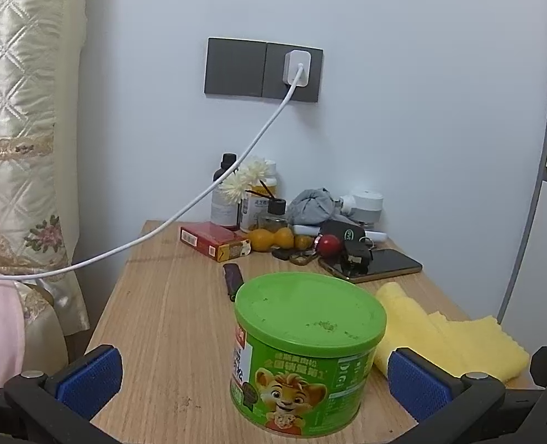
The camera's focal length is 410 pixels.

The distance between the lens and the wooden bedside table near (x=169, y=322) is 36.5 cm.
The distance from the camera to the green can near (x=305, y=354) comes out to 22.7 cm.
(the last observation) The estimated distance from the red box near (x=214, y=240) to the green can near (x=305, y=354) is 30.9 cm.
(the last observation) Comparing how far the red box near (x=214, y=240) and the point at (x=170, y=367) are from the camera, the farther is the red box near (x=214, y=240).
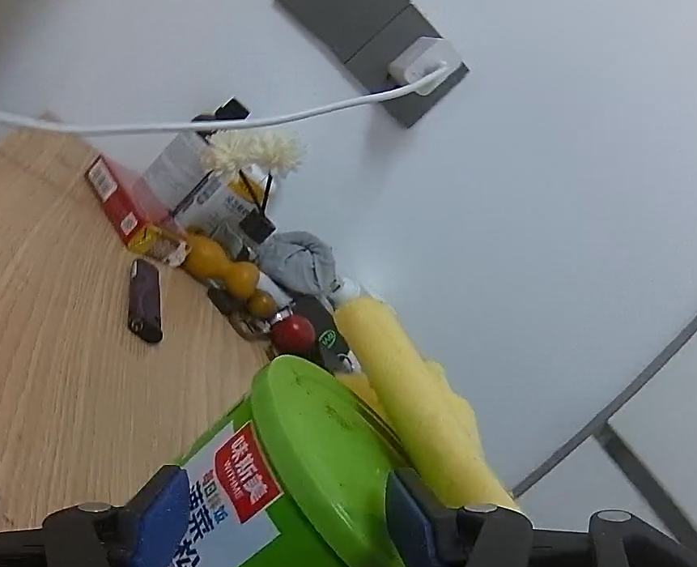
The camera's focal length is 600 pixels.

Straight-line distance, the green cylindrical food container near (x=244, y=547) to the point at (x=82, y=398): 12.6 cm.
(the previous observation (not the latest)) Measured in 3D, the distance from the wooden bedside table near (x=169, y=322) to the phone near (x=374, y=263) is 28.8 cm.
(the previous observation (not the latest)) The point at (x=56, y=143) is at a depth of 47.6 cm.
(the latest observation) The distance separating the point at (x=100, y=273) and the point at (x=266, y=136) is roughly 14.9 cm.
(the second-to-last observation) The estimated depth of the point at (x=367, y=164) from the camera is 65.1 cm.
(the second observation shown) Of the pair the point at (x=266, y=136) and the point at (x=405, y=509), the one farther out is the point at (x=266, y=136).
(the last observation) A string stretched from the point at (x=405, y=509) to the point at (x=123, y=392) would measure 16.8 cm.
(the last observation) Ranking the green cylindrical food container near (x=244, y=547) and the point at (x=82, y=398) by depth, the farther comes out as the point at (x=82, y=398).
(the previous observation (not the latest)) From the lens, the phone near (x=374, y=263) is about 53.5 cm away.
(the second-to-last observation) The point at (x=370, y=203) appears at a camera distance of 62.0 cm.
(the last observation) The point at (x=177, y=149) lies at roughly 47.7 cm from the camera.
